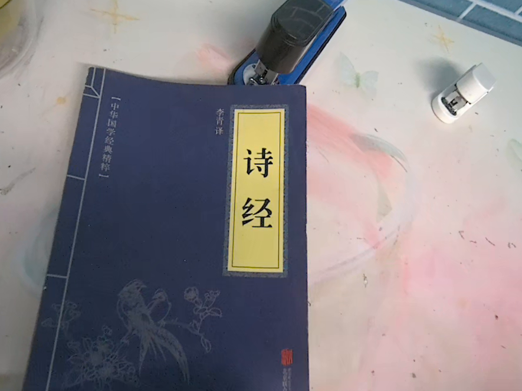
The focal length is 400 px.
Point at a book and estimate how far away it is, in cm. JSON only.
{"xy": [166, 360], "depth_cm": 18.9}
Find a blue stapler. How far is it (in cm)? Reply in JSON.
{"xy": [308, 18], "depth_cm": 24.7}
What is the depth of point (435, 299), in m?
0.277
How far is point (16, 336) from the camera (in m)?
0.178
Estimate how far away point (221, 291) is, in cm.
20.6
